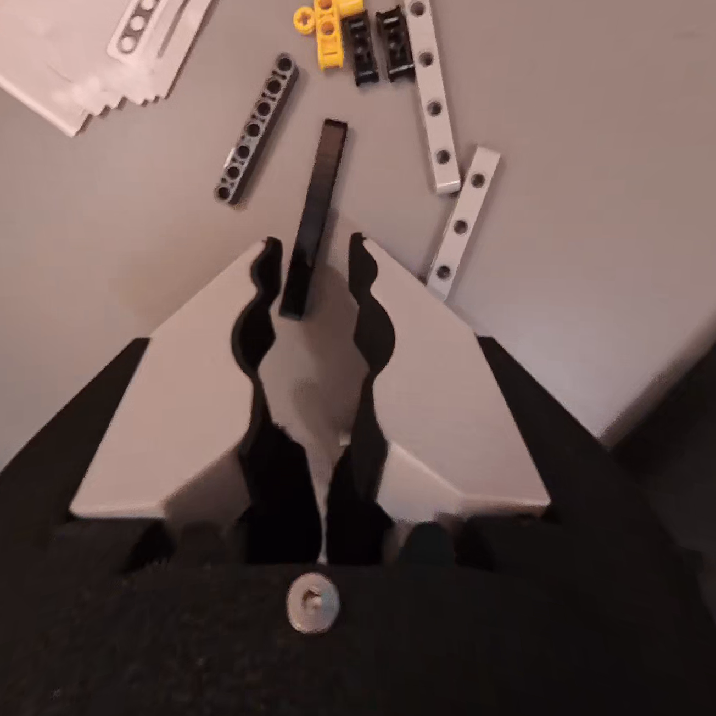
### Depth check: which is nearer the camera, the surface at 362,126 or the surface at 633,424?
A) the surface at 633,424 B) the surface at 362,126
B)

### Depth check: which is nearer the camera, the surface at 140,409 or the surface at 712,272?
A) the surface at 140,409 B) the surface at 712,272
A)

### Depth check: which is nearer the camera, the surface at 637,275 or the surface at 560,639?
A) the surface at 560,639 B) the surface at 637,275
A)

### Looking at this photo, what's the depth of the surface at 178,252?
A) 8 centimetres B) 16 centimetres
B)

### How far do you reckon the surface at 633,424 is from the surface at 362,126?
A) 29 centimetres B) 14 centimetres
B)

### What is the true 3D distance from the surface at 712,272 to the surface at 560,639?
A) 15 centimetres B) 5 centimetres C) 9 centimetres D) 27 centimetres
A)

